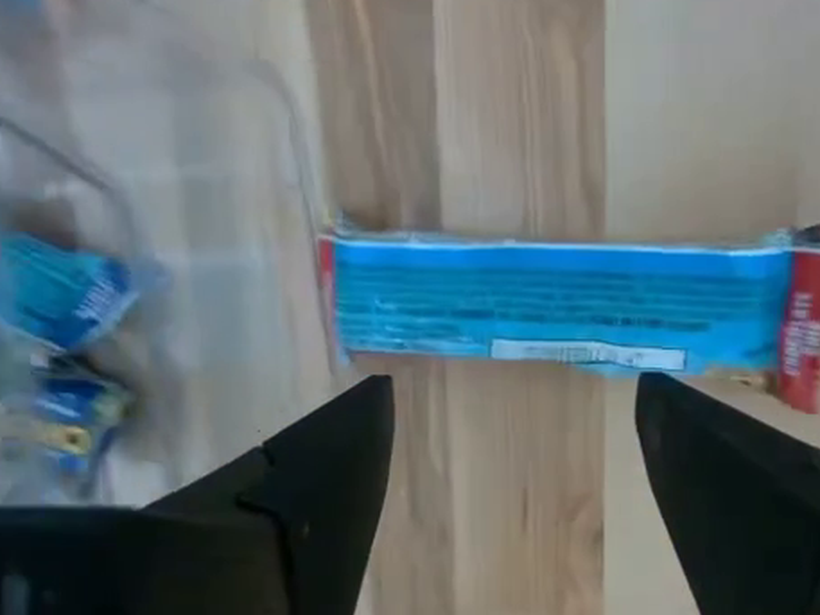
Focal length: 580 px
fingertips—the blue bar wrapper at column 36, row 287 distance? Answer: Looks like 16 cm.
